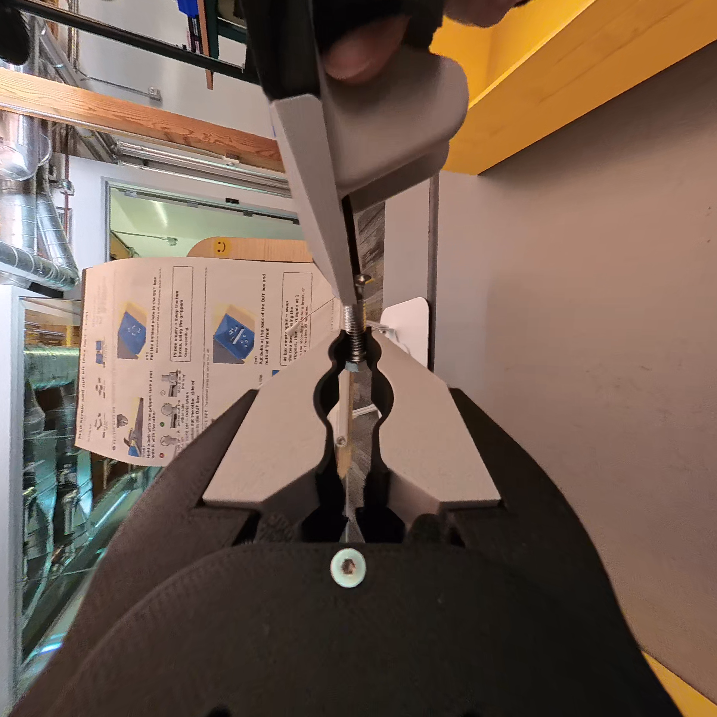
Question: Along the viewing direction, how far away is the spot at pixel x=199, y=145?
Answer: Depth: 2433 mm.

Question: Need depth of the steel bolt seen at x=354, y=329 from the camera.
Answer: It's roughly 131 mm from the lens.

Question: Of the two, the wooden board seen at x=261, y=250 and the spot at pixel x=186, y=517, which one is farther back?
Answer: The wooden board seen at x=261, y=250 sits farther back.

